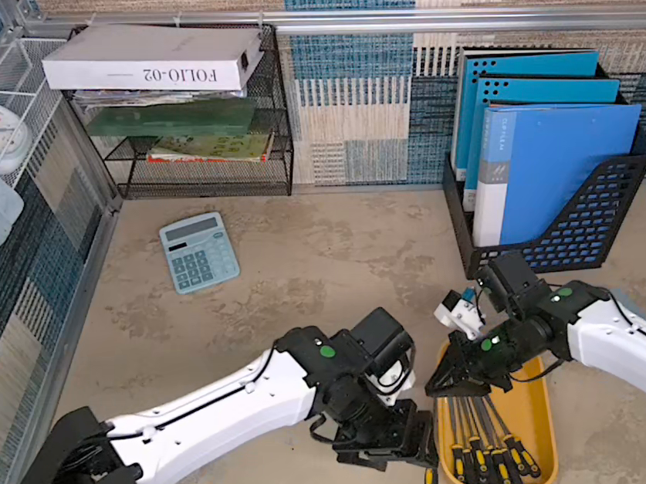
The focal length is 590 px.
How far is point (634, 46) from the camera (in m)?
1.029
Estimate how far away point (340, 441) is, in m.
0.714
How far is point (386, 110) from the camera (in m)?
1.135
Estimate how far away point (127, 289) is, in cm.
108.9
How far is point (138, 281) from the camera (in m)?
1.098
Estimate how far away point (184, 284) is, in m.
1.068
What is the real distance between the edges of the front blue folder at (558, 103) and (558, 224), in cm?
19.7
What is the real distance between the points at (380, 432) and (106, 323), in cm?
60.3
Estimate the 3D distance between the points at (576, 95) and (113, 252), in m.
0.897
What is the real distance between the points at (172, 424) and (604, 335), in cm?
41.2
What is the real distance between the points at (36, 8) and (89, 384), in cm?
61.4
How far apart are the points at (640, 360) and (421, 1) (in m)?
0.674
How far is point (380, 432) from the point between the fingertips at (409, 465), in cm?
11.2
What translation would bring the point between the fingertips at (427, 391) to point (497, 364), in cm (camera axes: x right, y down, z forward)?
7.9, -5.5, -8.2
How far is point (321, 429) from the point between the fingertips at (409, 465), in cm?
19.0
